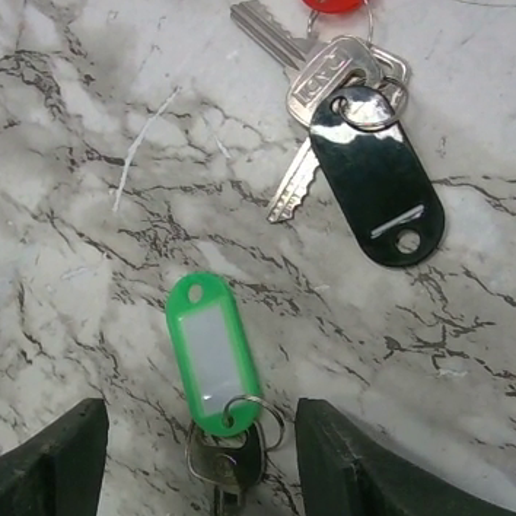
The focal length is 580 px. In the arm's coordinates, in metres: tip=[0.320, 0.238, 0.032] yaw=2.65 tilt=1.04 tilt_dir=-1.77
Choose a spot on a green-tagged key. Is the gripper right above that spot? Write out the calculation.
Green-tagged key: pixel (203, 321)
Going straight down, the gripper lands at: (226, 406)
Gap right in the image ≈ -0.007 m
Gap up in the image ≈ 0.024 m
Image right, in the arm's axes = (cos(yaw), sin(yaw)) = (cos(2.65), sin(2.65)) = (-0.882, 0.472)
Image up, in the arm's axes = (-sin(yaw), cos(yaw)) = (-0.472, -0.882)
Move = gap right · image right + gap up · image up = -0.007 · (-0.882, 0.472) + 0.024 · (-0.472, -0.882) = (-0.005, -0.024) m
New position = tip + move = (0.320, 0.238) + (-0.005, -0.024) = (0.315, 0.214) m
Length of the move = √((-0.005)² + (-0.024)²) = 0.025 m
Lined up (within 0.02 m)? 0.025 ≥ 0.02, so no
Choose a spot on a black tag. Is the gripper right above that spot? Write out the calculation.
Black tag: pixel (375, 174)
Going straight down, the gripper lands at: (226, 406)
Gap right in the image ≈ 0.044 m
Gap up in the image ≈ 0.059 m
Image right, in the arm's axes = (cos(yaw), sin(yaw)) = (cos(2.65), sin(2.65)) = (-0.882, 0.472)
Image up, in the arm's axes = (-sin(yaw), cos(yaw)) = (-0.472, -0.882)
Move = gap right · image right + gap up · image up = 0.044 · (-0.882, 0.472) + 0.059 · (-0.472, -0.882) = (-0.067, -0.031) m
New position = tip + move = (0.320, 0.238) + (-0.067, -0.031) = (0.253, 0.207) m
Length of the move = √((-0.067)² + (-0.031)²) = 0.074 m
Lined up (within 0.02 m)? 0.074 ≥ 0.02, so no
